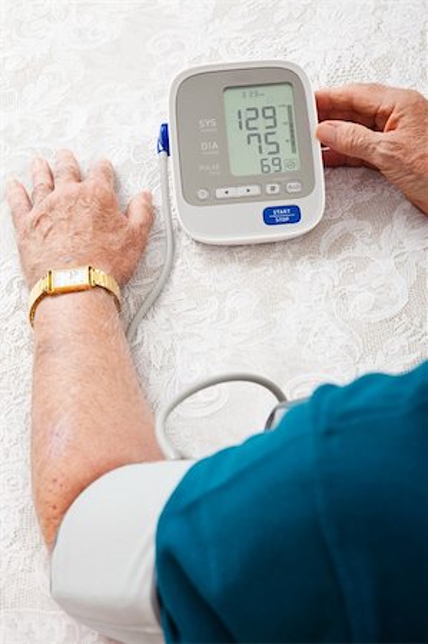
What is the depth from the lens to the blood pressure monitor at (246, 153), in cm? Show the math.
Opposite edges: (243, 63), (243, 245)
True span across the line of sight ≈ 14.8 cm
Span in pixels = 245 − 63 = 182 px
Focal length ≈ 1560 px
Depth = focal length × true span ÷ span in pixels = 1560 × 14.8 ÷ 182 = 126.9 cm
